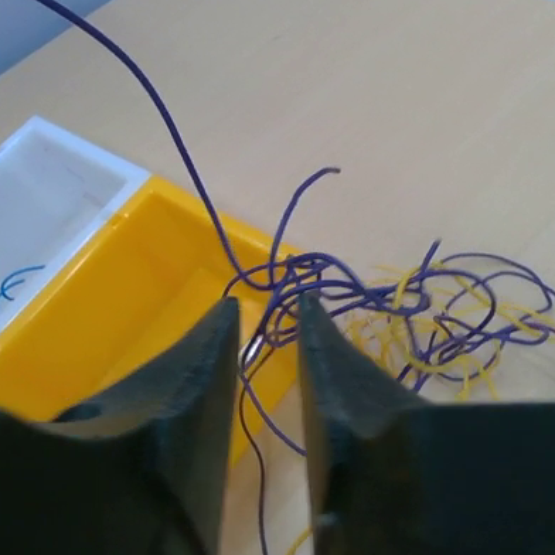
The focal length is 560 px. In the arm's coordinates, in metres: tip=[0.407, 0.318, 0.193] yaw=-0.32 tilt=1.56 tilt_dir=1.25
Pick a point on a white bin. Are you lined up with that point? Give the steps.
White bin: at (46, 194)
Where the gripper would land if lowered vertically: (346, 483)
Error right in the picture ≈ -0.183 m
Error up in the picture ≈ 0.181 m
Picture right, in the arm's axes = (cos(yaw), sin(yaw)) = (cos(-0.32), sin(-0.32)) = (0.949, -0.315)
Picture up, in the arm's axes = (-sin(yaw), cos(yaw)) = (0.315, 0.949)
Move = error right × picture right + error up × picture up = -0.183 × (0.949, -0.315) + 0.181 × (0.315, 0.949) = (-0.117, 0.229) m
Target = tip + move = (0.407, 0.318) + (-0.117, 0.229) = (0.290, 0.547) m
Distance to move = √((-0.117)² + 0.229²) = 0.257 m
Lined up (within 0.02 m)? 0.257 ≥ 0.02, so no
